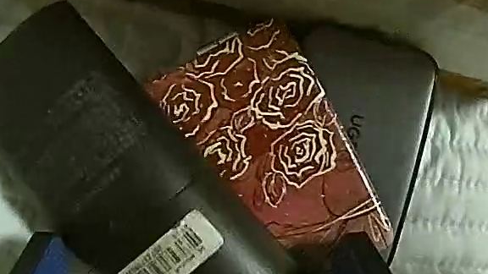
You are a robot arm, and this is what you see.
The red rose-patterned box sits 0.122 m from the camera.
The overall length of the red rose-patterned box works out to 0.055 m.
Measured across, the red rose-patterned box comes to 0.029 m.
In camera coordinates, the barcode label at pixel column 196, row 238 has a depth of 0.110 m.
